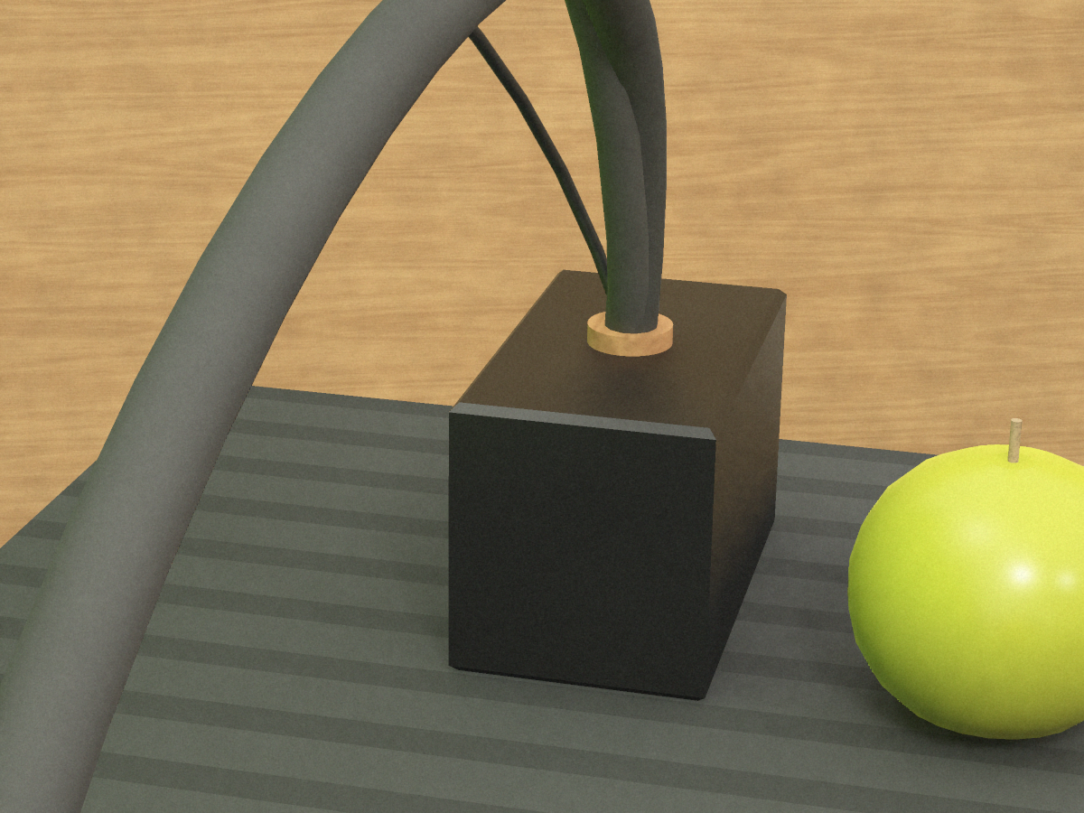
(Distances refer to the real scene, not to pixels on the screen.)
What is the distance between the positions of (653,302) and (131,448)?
327 millimetres

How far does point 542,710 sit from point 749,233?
2089 millimetres

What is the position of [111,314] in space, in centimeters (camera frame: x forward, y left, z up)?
(256.9, 45.8, 9.8)

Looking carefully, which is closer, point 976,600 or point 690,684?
point 976,600

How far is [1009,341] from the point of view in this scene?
2.738 meters

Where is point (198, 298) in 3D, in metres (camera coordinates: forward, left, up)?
(0.308, 0.044, 0.014)

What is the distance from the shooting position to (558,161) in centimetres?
60.7

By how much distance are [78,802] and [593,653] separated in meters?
0.324

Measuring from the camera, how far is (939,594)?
1.778 feet

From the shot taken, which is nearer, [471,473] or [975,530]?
[975,530]

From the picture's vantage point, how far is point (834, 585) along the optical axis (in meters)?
0.651

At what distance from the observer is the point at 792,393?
2.721m

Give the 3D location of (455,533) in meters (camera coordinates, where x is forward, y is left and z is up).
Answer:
(0.587, 0.021, -0.031)

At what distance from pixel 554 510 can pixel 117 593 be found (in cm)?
30.3

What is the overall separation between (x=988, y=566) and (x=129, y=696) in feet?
0.685

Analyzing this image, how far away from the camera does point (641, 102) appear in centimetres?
55.6

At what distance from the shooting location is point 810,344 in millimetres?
2703

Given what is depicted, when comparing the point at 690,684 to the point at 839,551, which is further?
the point at 839,551

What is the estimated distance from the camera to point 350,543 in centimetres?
67.3

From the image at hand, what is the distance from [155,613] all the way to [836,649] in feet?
0.579

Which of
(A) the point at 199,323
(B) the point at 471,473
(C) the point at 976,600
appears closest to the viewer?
(A) the point at 199,323

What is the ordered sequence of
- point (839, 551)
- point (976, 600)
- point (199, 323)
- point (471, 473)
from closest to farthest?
point (199, 323), point (976, 600), point (471, 473), point (839, 551)

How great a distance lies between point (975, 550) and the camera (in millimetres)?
540
